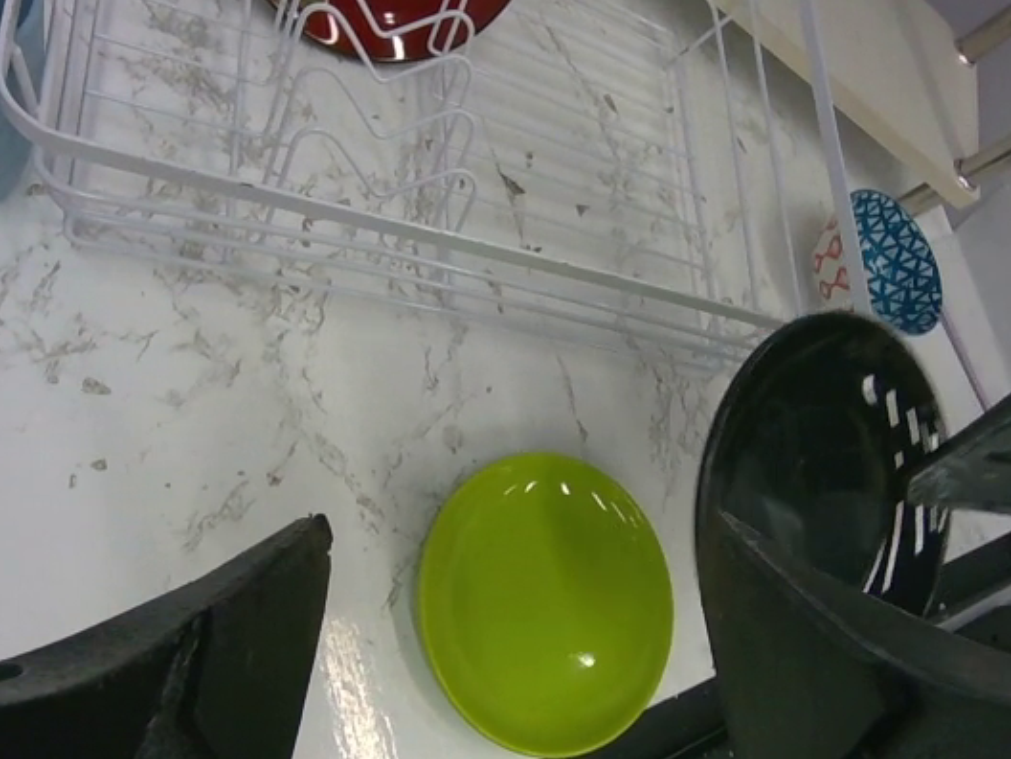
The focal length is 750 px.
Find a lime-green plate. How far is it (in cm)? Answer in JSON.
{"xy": [544, 618], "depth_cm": 38.7}
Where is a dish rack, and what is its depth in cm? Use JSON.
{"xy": [544, 179], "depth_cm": 47.3}
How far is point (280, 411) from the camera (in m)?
0.351
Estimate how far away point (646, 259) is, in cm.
50.1
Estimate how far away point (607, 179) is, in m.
0.502
